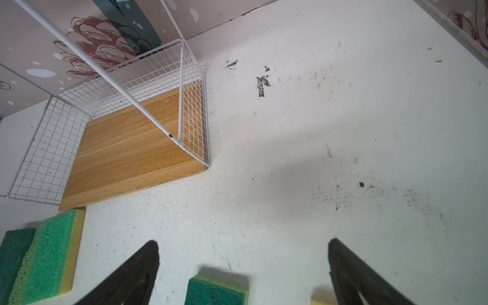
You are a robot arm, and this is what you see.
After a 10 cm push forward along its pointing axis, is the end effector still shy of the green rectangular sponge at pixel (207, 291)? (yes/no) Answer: no
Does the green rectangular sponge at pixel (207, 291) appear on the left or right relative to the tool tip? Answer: left
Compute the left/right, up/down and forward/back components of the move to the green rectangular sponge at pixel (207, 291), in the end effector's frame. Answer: left 3.9 cm, down 13.5 cm and forward 4.5 cm
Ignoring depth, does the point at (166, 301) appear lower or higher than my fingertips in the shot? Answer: lower
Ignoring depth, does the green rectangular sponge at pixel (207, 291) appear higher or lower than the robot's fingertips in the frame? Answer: lower
